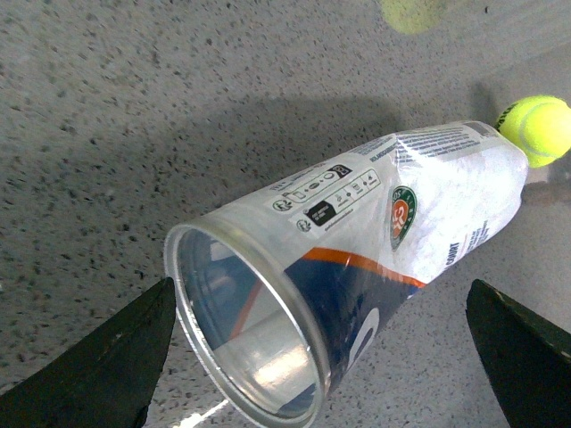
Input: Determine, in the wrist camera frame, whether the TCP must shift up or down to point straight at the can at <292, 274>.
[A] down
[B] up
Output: [B] up
